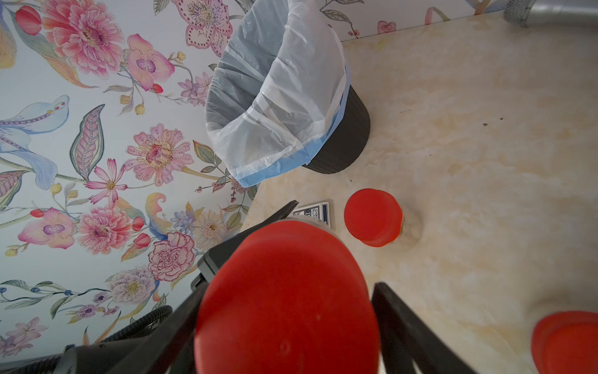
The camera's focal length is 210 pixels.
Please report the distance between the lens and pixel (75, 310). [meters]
The camera is 0.545 meters from pixel (75, 310).
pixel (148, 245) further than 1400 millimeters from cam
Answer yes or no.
No.
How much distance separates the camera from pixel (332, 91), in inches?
Looks like 11.4 inches.
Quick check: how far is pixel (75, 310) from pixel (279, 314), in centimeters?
Looks like 78.5 centimeters.
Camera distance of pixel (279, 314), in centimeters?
6.9 centimeters from the camera.
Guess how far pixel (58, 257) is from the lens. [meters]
It's about 0.493 meters away.
